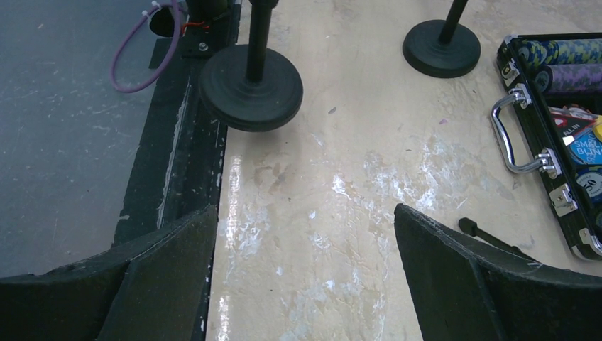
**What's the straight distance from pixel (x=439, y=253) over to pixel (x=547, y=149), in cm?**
The distance is about 32.8 cm.

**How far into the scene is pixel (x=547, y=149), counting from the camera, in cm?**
Around 33.4 cm.

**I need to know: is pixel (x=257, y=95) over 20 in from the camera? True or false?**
false

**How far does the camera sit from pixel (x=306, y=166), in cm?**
Somewhere near 37.7 cm.

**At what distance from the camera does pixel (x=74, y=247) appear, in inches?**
13.2 in, roughly.

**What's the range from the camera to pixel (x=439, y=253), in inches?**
Its depth is about 3.8 in.

